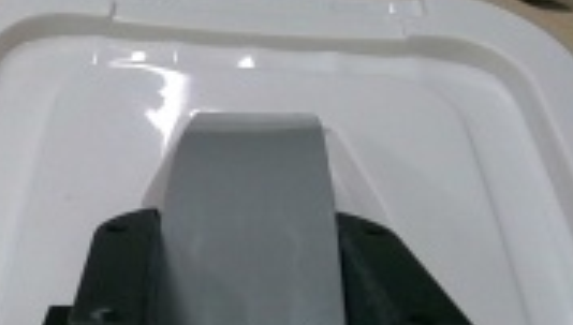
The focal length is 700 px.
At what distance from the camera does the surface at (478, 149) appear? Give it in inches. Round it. 7 inches
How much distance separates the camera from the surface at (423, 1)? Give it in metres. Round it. 0.21 metres
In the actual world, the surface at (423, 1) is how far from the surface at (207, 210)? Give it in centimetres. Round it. 14 centimetres
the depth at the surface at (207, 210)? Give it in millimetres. 94 millimetres
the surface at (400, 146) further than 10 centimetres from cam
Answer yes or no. yes
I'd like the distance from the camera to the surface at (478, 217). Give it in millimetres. 171 millimetres
